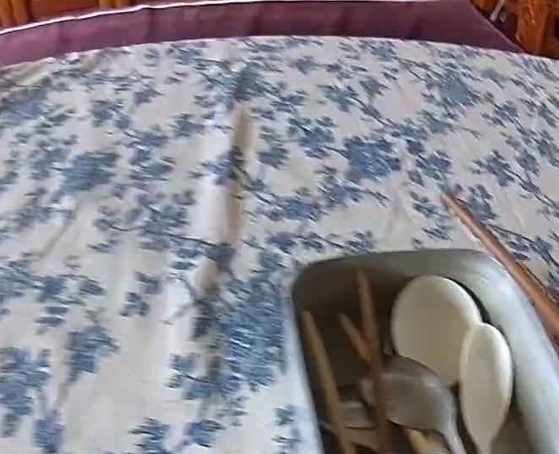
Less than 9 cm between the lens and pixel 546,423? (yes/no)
no
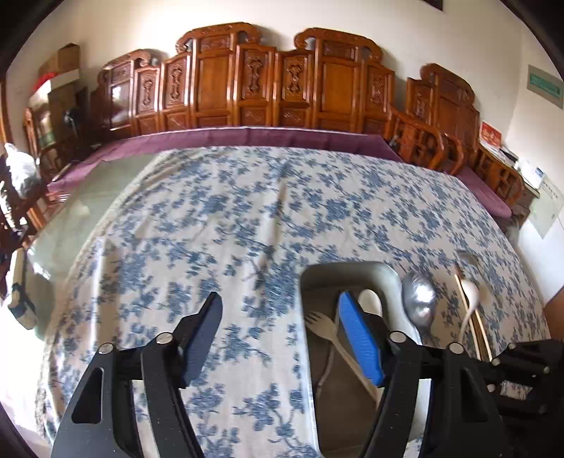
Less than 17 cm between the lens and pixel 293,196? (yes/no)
no
